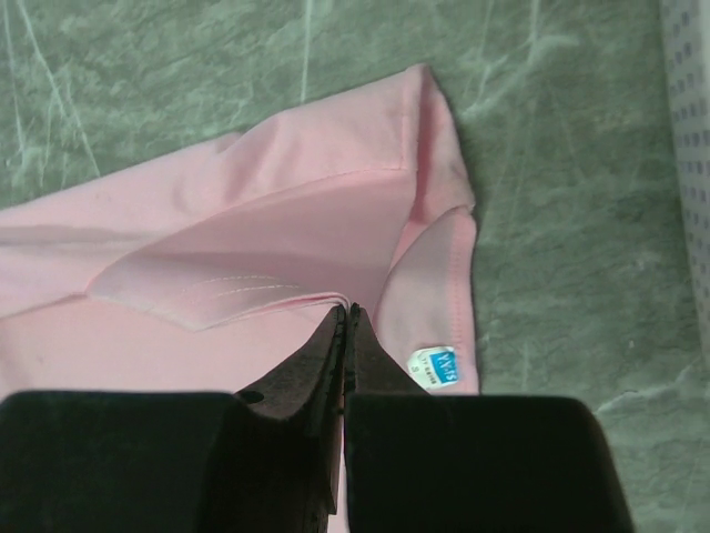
* **the small blue label at (437,364) distance from lens (cm):** 25.0
* **the spot at (580,97) distance from lens (cm):** 21.5
* **point-to-point distance the spot at (129,77)–the small blue label at (437,364) (cm):** 25.3
